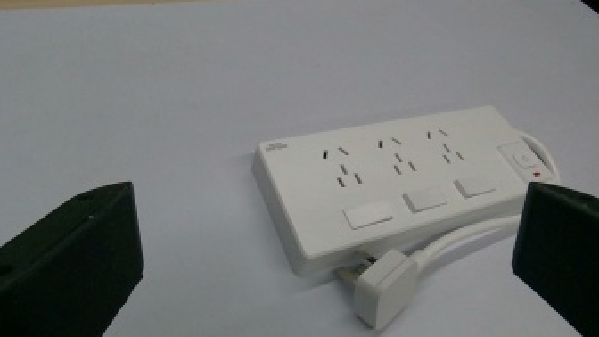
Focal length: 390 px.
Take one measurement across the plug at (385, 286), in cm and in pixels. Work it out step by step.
Real size ≈ 3.9 cm
Edges: (356, 300), (417, 272)
Apparent size = √((417 - 356)² + (300 - 272)²) = 67 px
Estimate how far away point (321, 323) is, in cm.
21.8
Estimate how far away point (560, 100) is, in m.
0.395
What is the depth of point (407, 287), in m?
0.218
